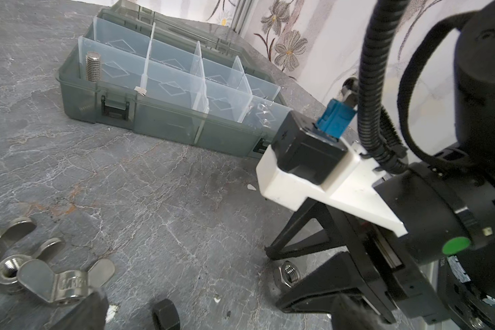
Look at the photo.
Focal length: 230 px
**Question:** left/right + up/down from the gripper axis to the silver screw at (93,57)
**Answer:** 0.130 m left, 0.083 m up

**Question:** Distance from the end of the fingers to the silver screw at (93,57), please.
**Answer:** approx 0.255 m

